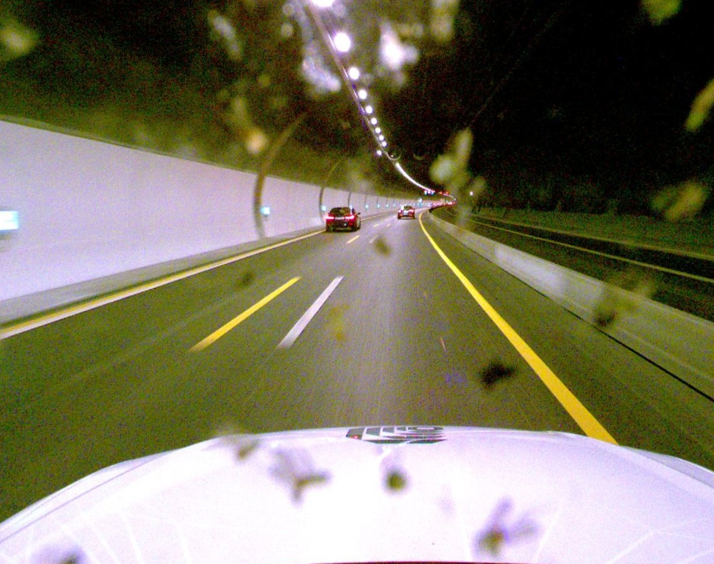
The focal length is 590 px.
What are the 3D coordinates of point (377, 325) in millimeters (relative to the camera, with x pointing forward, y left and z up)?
(7628, -270, -509)

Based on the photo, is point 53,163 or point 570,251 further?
point 570,251

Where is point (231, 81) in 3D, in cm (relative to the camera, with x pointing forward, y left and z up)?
(1783, 382, 608)

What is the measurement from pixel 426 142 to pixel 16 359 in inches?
2167

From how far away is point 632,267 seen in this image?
13.7 m

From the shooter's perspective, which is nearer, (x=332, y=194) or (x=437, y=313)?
(x=437, y=313)

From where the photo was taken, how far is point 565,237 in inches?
1020

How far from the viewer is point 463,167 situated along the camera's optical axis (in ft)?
255

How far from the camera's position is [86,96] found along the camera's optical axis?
11985 mm

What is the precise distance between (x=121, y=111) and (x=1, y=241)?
431cm

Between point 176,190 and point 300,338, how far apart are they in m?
12.8

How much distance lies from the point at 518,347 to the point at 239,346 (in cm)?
297

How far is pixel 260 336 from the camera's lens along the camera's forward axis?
719 cm

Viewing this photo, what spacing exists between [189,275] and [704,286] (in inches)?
413

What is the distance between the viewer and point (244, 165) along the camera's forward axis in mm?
25026

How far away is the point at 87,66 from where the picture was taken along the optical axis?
11331mm

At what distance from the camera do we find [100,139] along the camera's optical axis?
1323 centimetres

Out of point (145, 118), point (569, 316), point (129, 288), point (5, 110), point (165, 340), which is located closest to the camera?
point (165, 340)

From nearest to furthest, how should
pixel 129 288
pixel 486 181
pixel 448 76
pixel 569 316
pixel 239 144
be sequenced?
pixel 569 316
pixel 129 288
pixel 239 144
pixel 448 76
pixel 486 181

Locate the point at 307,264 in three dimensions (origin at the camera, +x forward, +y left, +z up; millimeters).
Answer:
(15814, 1283, 498)

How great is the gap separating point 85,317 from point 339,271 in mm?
6279

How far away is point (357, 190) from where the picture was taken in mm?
72781
